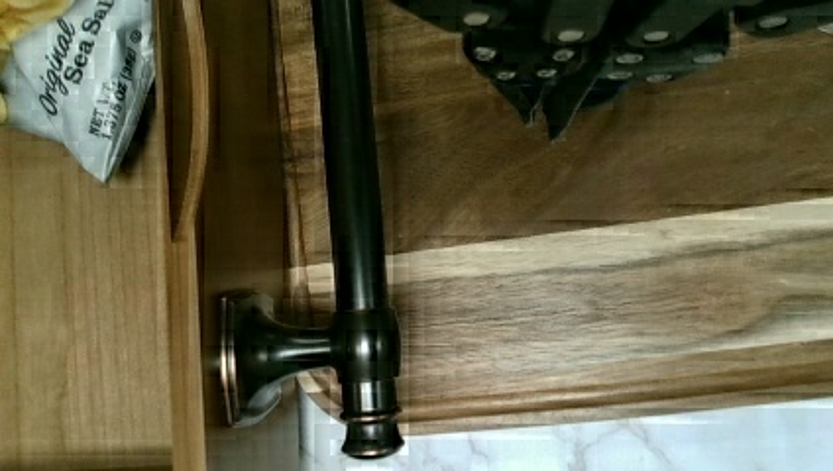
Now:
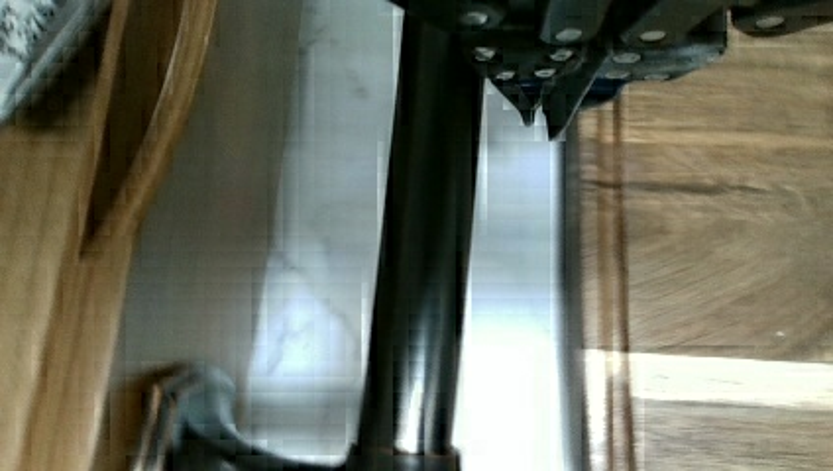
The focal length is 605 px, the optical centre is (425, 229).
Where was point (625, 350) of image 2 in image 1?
[306, 265]
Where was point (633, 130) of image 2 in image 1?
[295, 120]
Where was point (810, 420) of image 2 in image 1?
[430, 288]
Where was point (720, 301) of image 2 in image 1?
hidden
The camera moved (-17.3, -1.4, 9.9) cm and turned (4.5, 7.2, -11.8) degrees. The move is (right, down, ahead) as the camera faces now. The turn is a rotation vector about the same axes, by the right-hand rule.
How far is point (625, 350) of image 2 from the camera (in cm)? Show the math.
Same point in image 1: (306, 265)
Lens distortion: small
Without the rotation = (306, 265) rotated by (-4.5, -7.2, 11.8) degrees = (214, 281)
Shift in x = 214 - 625 = -411 px
Pixels from centre = 214 - 425 = -211 px
Depth = (focal length * move right - pixels from centre * move ahead) / shift = (605 * (-17.3) - (-211) * 9.9) / (-411) = (-10466.5 - (-2088.9)) / (-411) = -8377.6 / (-411) = 20.4 cm
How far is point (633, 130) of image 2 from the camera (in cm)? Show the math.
Same point in image 1: (295, 120)
Lens distortion: small
Without the rotation = (295, 120) rotated by (-4.5, -7.2, 11.8) degrees = (237, 133)
Shift in x = 237 - 633 = -396 px
Pixels from centre = 237 - 425 = -188 px
Depth = (focal length * move right - pixels from centre * move ahead) / shift = (605 * (-17.3) - (-188) * 9.9) / (-396) = (-10466.5 - (-1861.2)) / (-396) = -8605.3 / (-396) = 21.7 cm
